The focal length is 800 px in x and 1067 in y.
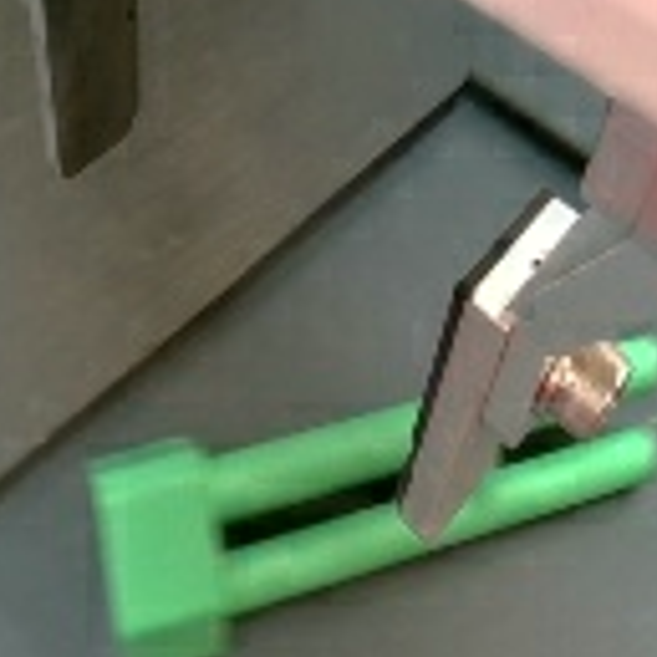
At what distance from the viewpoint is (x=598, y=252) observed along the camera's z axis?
0.102 meters

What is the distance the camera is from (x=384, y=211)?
0.950 feet

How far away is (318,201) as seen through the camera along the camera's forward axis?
0.275 m

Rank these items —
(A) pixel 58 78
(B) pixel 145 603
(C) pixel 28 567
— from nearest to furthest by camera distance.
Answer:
1. (A) pixel 58 78
2. (B) pixel 145 603
3. (C) pixel 28 567

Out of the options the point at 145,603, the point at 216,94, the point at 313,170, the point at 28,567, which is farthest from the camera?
the point at 313,170

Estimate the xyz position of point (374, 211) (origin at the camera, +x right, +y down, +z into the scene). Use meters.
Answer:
(0.015, -0.030, 0.289)

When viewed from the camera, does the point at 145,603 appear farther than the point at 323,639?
No

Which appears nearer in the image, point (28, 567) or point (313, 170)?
point (28, 567)

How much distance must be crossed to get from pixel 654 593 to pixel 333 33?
16.3 cm

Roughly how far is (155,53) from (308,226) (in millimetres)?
71

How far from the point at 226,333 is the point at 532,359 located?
0.500 ft

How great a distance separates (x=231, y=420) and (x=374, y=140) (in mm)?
100

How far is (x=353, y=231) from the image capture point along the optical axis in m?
0.282

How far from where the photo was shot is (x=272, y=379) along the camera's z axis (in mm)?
244

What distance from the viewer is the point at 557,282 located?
0.105 m

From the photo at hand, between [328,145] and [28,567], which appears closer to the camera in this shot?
[28,567]

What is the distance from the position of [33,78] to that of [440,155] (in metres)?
0.153

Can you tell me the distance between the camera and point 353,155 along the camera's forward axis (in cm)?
28.5

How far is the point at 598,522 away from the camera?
230 millimetres

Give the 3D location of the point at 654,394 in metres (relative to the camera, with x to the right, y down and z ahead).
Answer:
(0.097, 0.016, 0.258)

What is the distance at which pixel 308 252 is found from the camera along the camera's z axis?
10.83 inches

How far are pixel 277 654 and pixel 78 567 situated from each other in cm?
5.5

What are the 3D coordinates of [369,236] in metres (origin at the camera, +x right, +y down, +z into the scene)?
(0.013, -0.023, 0.282)
